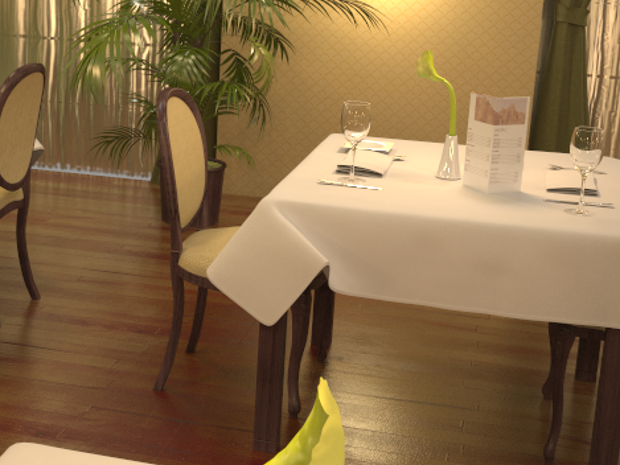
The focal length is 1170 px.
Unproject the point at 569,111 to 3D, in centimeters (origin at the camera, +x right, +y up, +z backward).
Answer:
(131, 62, -610)

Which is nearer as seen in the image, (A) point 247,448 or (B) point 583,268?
(B) point 583,268

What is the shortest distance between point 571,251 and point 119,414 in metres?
1.44

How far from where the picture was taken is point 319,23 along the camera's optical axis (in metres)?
6.18

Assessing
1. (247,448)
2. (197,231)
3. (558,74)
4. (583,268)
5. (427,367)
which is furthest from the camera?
(558,74)

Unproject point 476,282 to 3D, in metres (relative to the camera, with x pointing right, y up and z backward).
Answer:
(0.43, -0.13, -3.11)

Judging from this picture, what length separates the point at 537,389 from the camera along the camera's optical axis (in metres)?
4.02

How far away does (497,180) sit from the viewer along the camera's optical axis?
11.2 feet

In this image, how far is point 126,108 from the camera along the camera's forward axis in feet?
21.9

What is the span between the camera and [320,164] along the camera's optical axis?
3.66m

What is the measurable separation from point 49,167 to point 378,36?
2122 millimetres

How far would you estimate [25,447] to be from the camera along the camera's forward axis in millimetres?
1613

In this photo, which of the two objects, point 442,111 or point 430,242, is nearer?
point 430,242

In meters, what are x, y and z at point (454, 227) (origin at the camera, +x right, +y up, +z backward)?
(0.37, 0.01, -3.09)

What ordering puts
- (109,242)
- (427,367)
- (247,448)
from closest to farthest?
(247,448)
(427,367)
(109,242)

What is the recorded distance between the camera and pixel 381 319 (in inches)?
181

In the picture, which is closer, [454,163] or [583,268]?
[583,268]

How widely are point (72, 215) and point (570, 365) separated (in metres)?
2.68

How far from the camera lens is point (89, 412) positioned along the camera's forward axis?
3.56m

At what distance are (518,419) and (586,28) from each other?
9.75 ft

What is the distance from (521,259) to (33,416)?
1.52 m

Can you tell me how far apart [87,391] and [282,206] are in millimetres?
1019

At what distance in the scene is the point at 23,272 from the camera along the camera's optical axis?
14.7 ft
